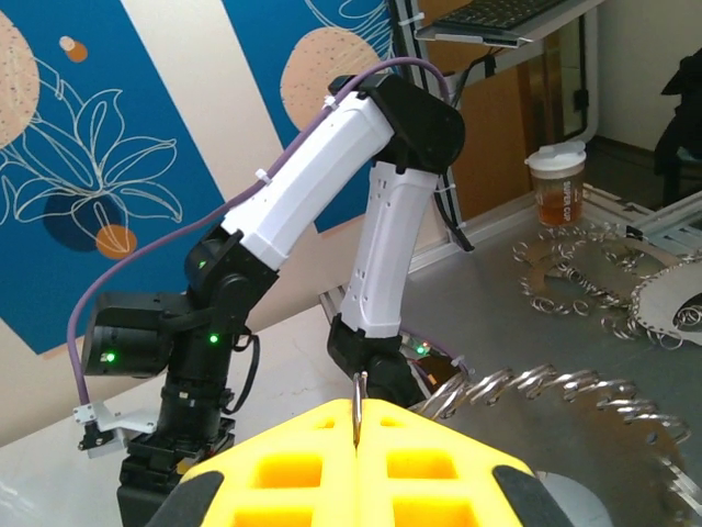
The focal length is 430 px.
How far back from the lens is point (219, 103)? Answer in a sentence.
That's 653 millimeters.
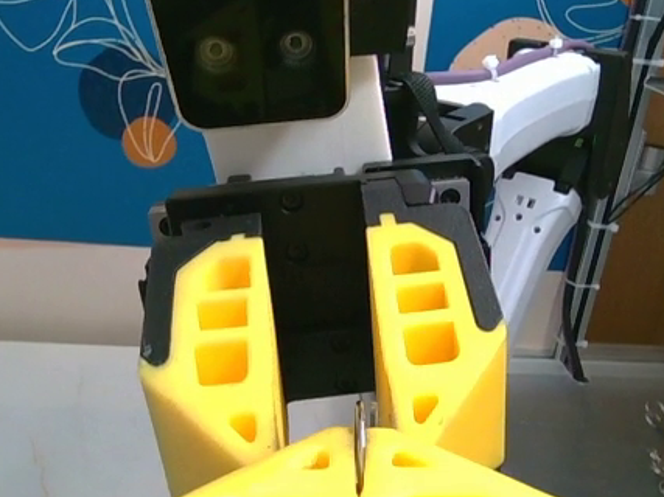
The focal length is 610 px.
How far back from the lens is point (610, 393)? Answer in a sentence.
That's 773 millimeters.
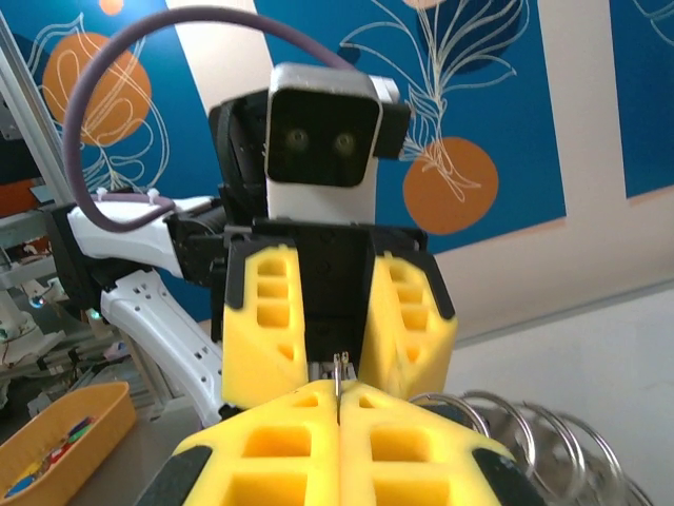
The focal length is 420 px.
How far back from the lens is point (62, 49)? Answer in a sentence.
That's 611 millimeters.
